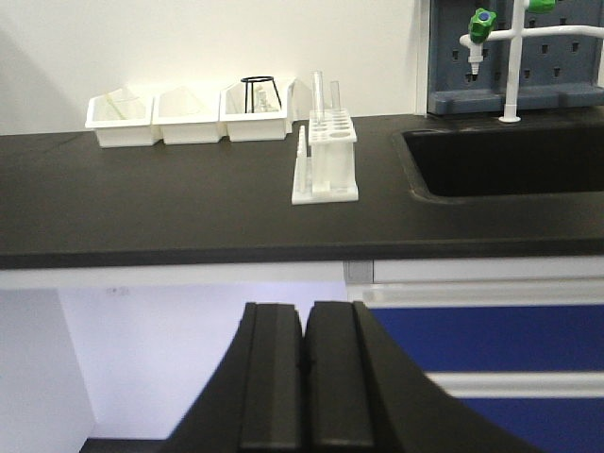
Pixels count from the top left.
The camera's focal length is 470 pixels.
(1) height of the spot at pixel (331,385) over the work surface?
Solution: 193 millimetres.
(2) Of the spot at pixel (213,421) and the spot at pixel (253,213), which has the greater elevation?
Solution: The spot at pixel (213,421).
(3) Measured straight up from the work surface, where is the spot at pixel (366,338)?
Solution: 194 millimetres.
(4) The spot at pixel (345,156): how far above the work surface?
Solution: 61 millimetres.
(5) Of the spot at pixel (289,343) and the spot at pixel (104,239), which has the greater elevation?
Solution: The spot at pixel (289,343).
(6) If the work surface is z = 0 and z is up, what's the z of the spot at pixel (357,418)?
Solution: 194 millimetres.
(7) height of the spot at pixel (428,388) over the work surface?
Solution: 196 millimetres.
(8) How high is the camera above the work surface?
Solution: 261 millimetres.
